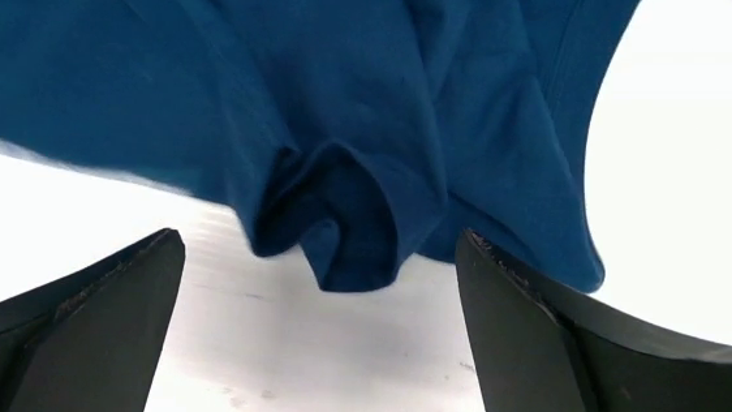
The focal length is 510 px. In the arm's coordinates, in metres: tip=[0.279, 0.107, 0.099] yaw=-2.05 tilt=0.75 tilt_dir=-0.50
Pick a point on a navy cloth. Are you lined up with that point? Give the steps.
Navy cloth: at (340, 209)
Going straight down, the gripper lands at: (323, 199)
Offset right in the picture: about 0.008 m
Offset up in the picture: about -0.004 m
Picture right, in the arm's axes = (cos(yaw), sin(yaw)) = (cos(-2.05), sin(-2.05)) = (-0.461, -0.887)
Picture up, in the arm's axes = (-sin(yaw), cos(yaw)) = (0.887, -0.461)
Move = offset right * picture right + offset up * picture up = 0.008 * (-0.461, -0.887) + (-0.004) * (0.887, -0.461) = (-0.007, -0.005) m
Goal = tip + move = (0.279, 0.107) + (-0.007, -0.005) = (0.272, 0.102) m
Length of the move = sqrt((-0.007)^2 + (-0.005)^2) = 0.009 m
Lined up (within 0.02 m)? 0.009 < 0.02, so yes
